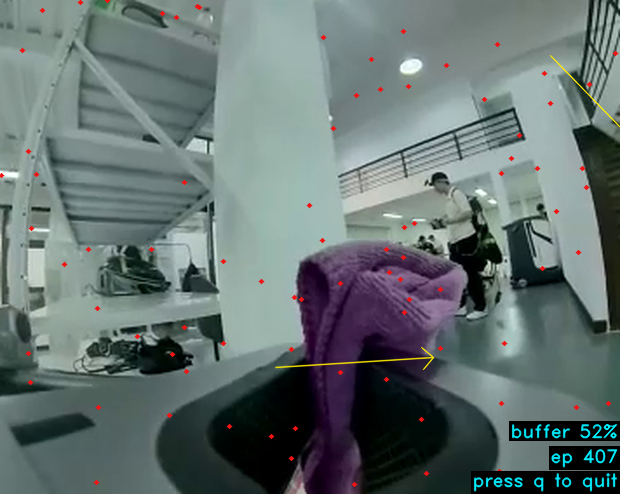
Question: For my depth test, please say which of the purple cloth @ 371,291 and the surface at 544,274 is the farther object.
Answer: The surface at 544,274 lies farther out.

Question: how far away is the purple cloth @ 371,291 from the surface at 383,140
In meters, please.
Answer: The distance is about 6.78 m.

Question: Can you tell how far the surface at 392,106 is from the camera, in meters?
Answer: 5.67 m, roughly.

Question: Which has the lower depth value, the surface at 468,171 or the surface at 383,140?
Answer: the surface at 468,171

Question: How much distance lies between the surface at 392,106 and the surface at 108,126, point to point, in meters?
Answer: Around 6.22 m, point to point.

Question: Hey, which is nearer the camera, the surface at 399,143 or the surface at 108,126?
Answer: Closer: the surface at 108,126

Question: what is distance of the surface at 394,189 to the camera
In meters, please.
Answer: 5.96 m from the camera.

